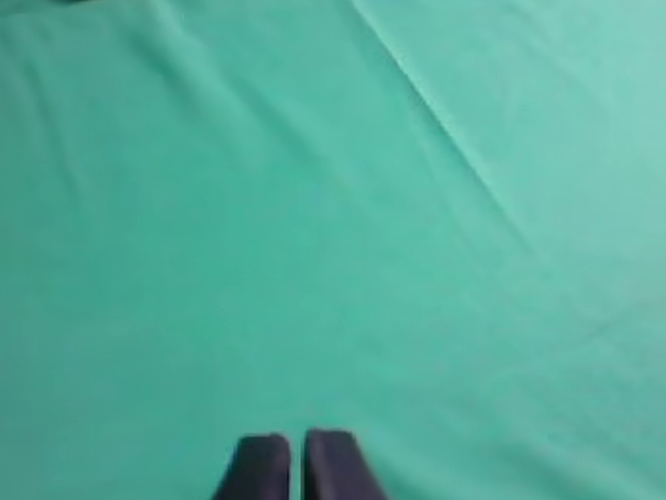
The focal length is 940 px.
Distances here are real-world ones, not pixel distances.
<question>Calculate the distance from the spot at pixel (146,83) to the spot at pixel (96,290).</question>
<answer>Close to 166 mm.</answer>
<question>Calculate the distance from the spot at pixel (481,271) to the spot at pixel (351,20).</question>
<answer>Close to 226 mm.</answer>
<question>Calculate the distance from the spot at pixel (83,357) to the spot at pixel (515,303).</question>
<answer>Close to 217 mm.</answer>
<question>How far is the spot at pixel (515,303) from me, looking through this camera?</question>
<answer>That's 483 mm.</answer>
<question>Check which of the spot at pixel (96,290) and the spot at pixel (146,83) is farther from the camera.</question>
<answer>I think the spot at pixel (146,83).</answer>
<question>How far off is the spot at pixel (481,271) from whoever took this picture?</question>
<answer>I'd say 497 mm.</answer>
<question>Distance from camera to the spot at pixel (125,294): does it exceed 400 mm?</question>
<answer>yes</answer>
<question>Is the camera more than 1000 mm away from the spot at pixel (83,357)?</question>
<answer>no</answer>
